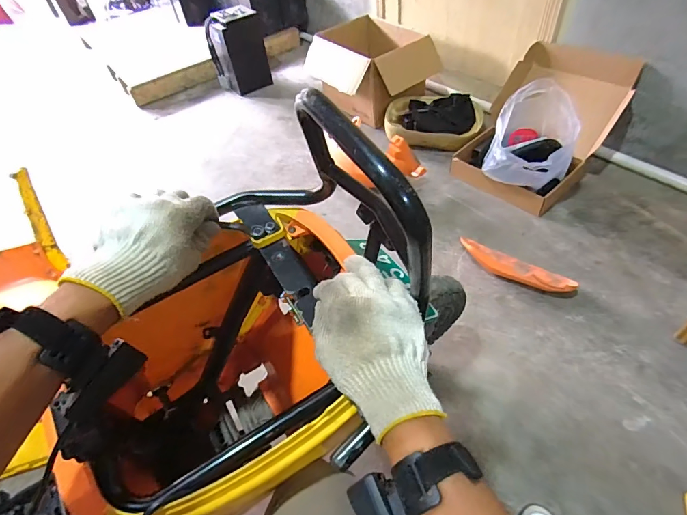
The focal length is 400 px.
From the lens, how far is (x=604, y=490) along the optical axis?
2.654 ft

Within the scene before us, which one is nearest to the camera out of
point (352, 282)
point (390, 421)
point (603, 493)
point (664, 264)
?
point (390, 421)

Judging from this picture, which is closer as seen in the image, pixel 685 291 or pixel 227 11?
pixel 685 291

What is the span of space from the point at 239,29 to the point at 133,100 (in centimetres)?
71.7

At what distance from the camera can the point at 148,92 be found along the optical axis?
7.144ft

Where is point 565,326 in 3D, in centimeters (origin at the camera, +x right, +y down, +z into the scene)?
(59.0, 18.4, 105.9)

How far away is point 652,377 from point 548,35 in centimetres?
117.2

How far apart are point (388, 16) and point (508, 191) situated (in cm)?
116.7

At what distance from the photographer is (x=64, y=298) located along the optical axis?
1.048ft

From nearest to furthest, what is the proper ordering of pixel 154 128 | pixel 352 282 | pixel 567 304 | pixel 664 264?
pixel 352 282 → pixel 567 304 → pixel 664 264 → pixel 154 128

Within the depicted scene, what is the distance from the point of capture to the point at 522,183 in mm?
1264

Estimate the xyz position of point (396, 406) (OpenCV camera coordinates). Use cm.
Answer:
(4.2, 11.8, 31.6)

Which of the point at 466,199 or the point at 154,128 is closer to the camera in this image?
the point at 466,199

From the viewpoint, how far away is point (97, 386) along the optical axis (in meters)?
0.344

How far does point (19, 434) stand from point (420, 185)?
1.439 m

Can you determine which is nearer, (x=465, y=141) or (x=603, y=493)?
(x=603, y=493)

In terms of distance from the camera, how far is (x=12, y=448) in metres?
0.283

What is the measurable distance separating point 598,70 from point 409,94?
70.4 centimetres

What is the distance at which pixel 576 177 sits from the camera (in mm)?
1418

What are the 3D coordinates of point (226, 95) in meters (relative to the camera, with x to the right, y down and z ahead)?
(-0.618, -0.852, 2.106)

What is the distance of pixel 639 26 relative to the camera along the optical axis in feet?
4.178

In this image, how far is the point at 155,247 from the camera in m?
0.365

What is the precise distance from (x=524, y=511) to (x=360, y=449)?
0.611 meters
